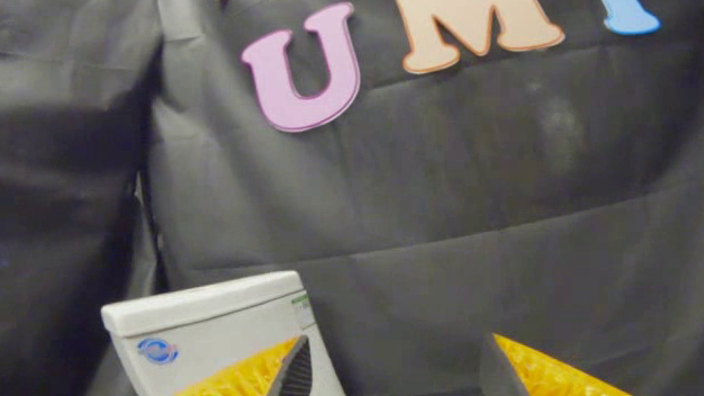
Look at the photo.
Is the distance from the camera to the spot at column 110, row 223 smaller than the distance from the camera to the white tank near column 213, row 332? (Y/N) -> N
